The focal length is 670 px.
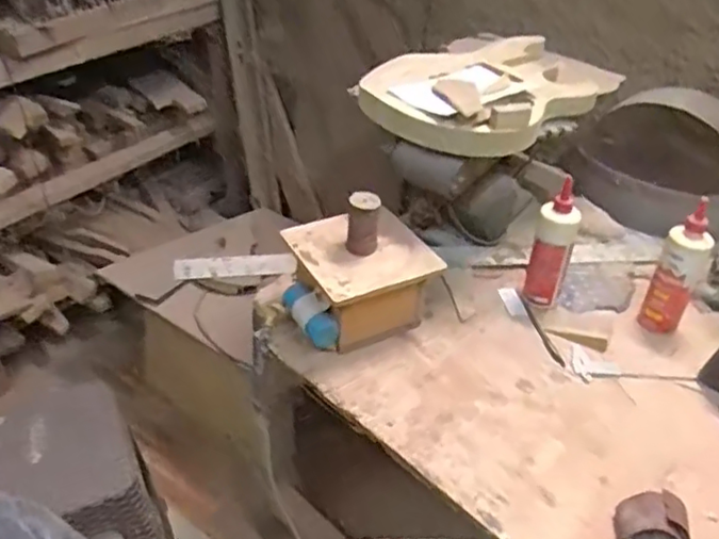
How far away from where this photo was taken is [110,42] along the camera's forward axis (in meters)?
1.63

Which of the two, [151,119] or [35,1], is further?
[151,119]

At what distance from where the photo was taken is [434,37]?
1659 mm

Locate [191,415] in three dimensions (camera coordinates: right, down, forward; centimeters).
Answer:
(-44.4, 38.7, 176.0)

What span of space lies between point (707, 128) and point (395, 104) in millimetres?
723

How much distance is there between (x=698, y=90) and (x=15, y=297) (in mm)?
1630

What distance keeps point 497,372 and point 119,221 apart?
126.1 centimetres

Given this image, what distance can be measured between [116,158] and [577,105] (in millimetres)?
1253

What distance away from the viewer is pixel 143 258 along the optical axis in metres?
1.93

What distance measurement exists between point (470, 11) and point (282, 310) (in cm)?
93.2

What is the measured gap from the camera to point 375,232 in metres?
1.04

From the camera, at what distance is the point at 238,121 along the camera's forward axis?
6.968ft

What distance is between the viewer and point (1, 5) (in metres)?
1.45

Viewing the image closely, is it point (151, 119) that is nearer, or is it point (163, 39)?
point (163, 39)

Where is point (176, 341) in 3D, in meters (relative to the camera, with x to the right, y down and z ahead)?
(-0.475, 0.187, 1.730)

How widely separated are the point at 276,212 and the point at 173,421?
2.556 ft

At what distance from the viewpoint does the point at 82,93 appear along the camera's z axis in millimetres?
1690

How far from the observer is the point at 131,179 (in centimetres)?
202.4

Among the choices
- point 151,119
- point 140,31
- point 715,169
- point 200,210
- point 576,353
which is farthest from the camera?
point 200,210

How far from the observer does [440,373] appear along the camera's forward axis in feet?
3.38

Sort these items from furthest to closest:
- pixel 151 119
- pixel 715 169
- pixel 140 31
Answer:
pixel 151 119, pixel 140 31, pixel 715 169

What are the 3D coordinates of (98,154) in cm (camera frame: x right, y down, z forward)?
(-71.7, -31.4, 183.2)
